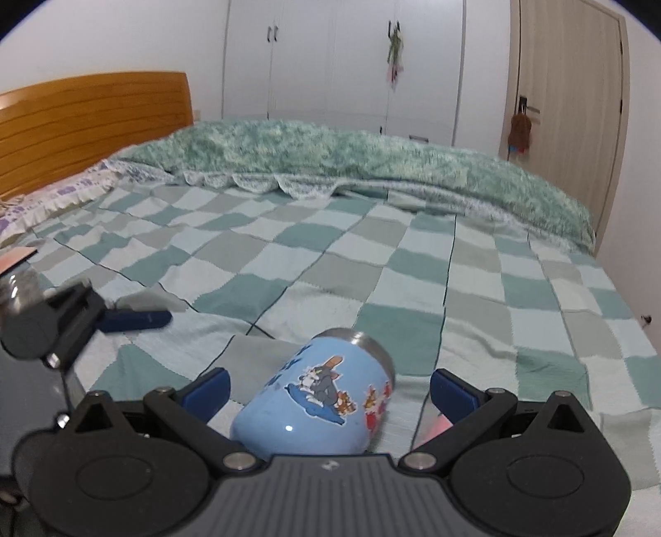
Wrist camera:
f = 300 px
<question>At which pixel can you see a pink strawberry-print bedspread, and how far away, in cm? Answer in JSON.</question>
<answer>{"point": null, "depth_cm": null}</answer>
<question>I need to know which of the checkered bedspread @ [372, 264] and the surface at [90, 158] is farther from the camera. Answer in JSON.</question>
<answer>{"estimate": "surface at [90, 158]"}</answer>
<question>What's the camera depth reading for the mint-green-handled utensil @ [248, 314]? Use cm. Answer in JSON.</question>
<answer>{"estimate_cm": null}</answer>
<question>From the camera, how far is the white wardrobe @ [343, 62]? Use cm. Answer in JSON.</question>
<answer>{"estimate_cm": 159.1}</answer>
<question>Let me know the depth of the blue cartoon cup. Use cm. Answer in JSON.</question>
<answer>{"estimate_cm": 17.1}</answer>
